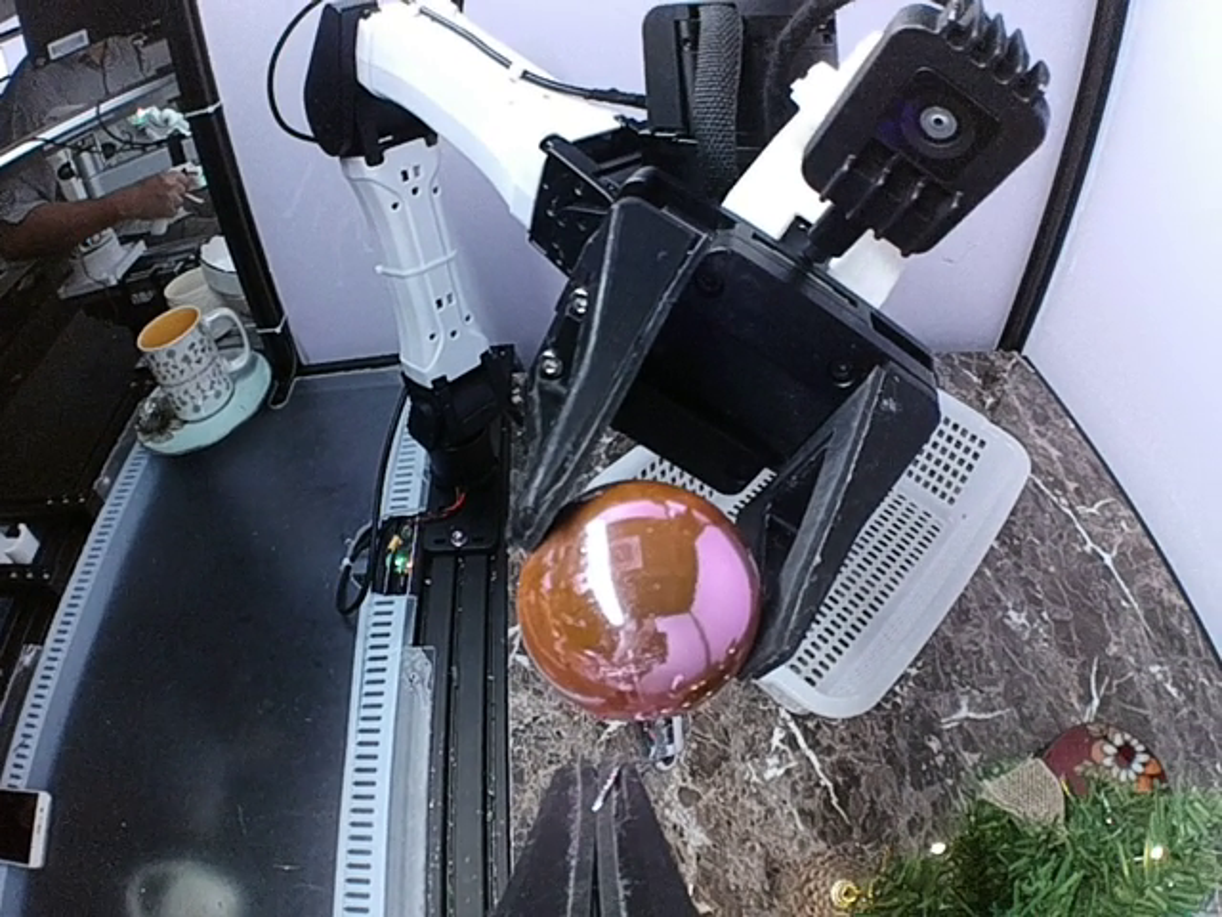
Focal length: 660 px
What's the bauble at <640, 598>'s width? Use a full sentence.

The real-world width of the bauble at <640, 598> is close to 4.5 cm.

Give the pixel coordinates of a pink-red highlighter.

I can't spot any pink-red highlighter.

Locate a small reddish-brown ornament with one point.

<1098, 755>

